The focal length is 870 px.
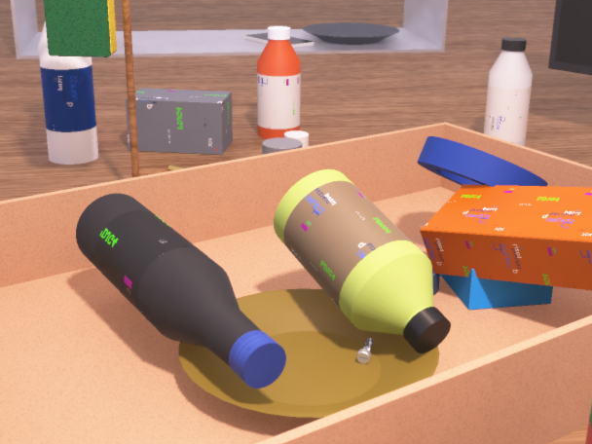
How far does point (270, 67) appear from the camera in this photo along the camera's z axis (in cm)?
112.8

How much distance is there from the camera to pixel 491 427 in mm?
488

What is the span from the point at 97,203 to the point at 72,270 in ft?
0.351

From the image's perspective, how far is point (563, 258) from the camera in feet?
2.011

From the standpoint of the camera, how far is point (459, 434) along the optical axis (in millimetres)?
473

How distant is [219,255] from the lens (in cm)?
78.5

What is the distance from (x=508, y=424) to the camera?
49.7 centimetres

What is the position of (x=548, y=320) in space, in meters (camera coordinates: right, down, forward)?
(0.196, 0.077, 0.672)

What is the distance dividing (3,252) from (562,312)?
45.3cm

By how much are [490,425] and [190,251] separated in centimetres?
22.7

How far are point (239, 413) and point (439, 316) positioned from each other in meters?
0.145

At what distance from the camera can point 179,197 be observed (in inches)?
31.00

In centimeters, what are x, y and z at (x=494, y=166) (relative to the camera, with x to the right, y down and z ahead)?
(16.1, -4.5, 70.6)

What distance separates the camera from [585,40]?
44.74 inches
